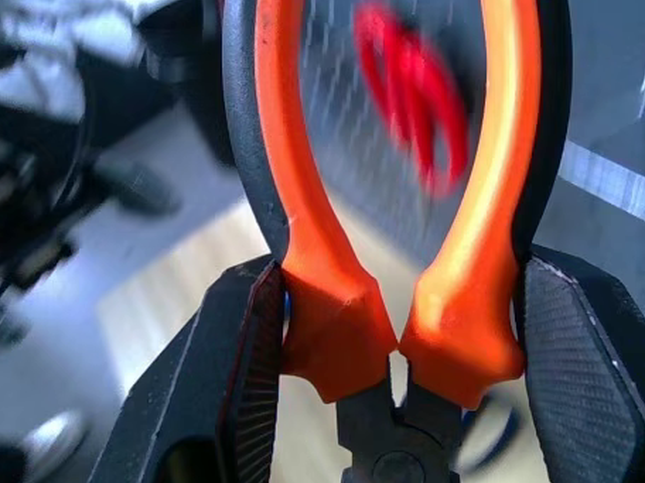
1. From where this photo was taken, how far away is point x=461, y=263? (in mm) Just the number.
86
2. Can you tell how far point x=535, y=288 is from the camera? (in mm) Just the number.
84
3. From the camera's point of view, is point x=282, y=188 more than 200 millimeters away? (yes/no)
No.
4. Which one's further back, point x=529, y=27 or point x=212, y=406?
point x=529, y=27
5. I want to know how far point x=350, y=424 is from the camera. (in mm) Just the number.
95
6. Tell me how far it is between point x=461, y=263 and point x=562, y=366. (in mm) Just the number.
21
